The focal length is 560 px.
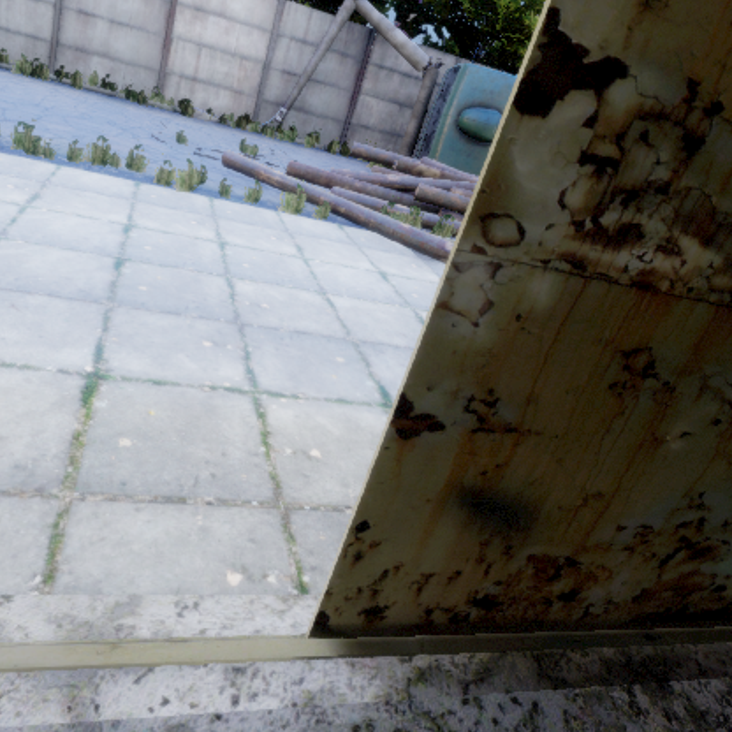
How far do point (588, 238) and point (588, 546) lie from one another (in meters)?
1.32

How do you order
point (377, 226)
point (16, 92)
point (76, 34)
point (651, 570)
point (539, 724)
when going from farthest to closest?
point (76, 34)
point (16, 92)
point (377, 226)
point (651, 570)
point (539, 724)

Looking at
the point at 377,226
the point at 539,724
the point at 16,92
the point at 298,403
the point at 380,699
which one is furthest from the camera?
the point at 16,92

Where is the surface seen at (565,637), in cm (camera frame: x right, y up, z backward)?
(82, -112, -265)

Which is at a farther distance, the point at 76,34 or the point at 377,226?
the point at 76,34

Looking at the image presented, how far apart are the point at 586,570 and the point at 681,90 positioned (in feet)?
6.01

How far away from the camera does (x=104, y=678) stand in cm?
184

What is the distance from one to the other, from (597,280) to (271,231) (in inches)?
232

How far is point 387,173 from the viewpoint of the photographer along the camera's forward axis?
1137 cm

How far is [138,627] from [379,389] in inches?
98.8

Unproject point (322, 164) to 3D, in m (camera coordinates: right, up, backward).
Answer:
(-1.13, 5.18, -13.75)

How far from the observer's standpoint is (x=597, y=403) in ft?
6.59

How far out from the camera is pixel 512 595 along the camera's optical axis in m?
2.43

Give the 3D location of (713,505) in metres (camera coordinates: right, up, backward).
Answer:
(1.38, -0.53, -2.52)

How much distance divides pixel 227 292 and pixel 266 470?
7.66ft

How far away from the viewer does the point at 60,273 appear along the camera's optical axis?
4.24m

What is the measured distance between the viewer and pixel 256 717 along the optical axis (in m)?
1.92

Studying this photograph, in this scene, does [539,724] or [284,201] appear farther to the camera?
[284,201]

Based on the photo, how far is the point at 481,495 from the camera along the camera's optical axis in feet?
6.80

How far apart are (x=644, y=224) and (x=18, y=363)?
3.21 metres

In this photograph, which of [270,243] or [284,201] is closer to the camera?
[270,243]

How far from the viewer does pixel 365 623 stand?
7.38 ft

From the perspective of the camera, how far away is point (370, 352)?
4791 mm
